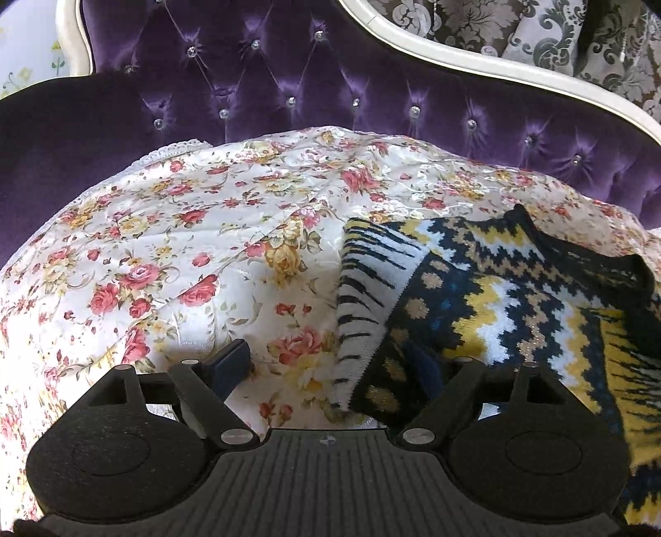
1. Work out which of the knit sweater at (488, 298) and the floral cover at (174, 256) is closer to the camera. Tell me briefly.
The knit sweater is in front.
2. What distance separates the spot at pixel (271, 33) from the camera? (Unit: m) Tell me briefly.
Maybe 0.338 m.
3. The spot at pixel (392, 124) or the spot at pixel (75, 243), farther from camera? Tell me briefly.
The spot at pixel (392, 124), by depth.
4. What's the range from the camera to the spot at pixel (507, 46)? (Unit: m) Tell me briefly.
Maybe 0.311 m.
